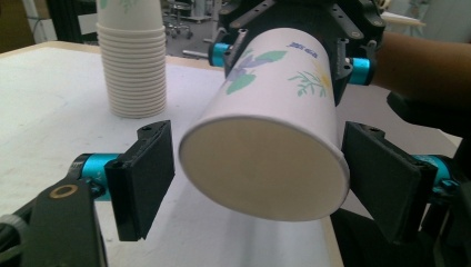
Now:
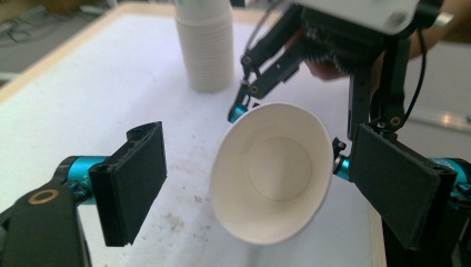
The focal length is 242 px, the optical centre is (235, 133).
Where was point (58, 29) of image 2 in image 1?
out of view
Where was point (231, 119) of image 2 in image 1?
moved
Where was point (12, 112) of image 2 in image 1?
out of view
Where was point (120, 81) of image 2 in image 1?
[16, 103]
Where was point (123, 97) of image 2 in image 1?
[14, 118]
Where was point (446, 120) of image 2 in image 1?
hidden
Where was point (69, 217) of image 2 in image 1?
on the gripper
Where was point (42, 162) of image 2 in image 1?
out of view
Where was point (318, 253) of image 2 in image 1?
out of view
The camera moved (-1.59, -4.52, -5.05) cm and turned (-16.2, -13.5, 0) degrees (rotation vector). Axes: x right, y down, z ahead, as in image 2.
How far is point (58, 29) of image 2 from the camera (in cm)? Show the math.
Match in image 1: out of view, so can't triangulate
Estimated depth ≈ 188.1 cm
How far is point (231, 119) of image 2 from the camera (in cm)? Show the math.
Match in image 1: it moved, so can't triangulate
Estimated depth ≈ 18.5 cm
